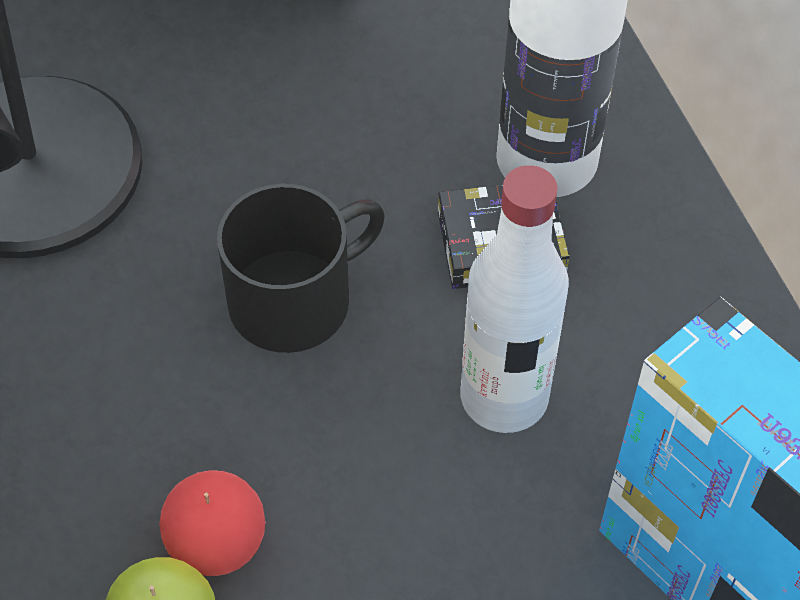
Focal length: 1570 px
**Depth check: is point x=319, y=132 in front of the bottle near x=515, y=309 from the camera's point of view? Answer yes or no.**
no

**If I drew a straight line from point x=301, y=431 to the mug near x=287, y=253, how long would it be? (in meters) Tell me briefly.**
Estimated: 0.142 m.

**does the mug near x=287, y=253 sit closer to the lens than point x=719, y=421 does
Answer yes or no.**
no

**Depth to point x=288, y=335, please. (in meters) Tell me briefly.**
Close to 1.056 m.

**What distance separates point x=301, y=431 from the camera? (in meters) Tell me briefly.**
The depth is 1.042 m.

**Point x=228, y=222 — depth? (in meters) Tell me briefly.**
Maybe 1.045 m.

